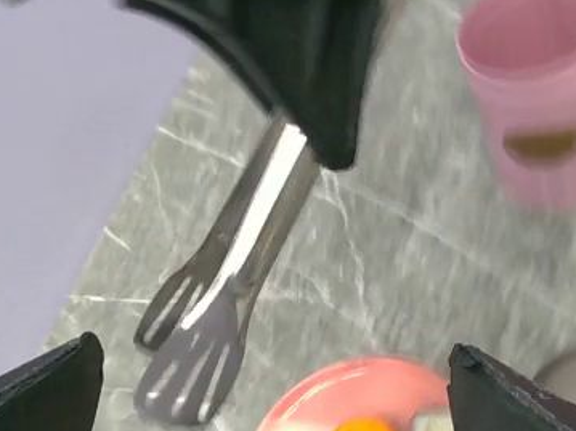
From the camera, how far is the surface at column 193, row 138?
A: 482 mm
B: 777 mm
B
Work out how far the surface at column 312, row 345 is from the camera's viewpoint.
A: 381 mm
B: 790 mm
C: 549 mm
C
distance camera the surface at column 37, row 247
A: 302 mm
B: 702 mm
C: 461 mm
B
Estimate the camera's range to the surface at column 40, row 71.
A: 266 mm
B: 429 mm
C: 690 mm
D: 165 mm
C
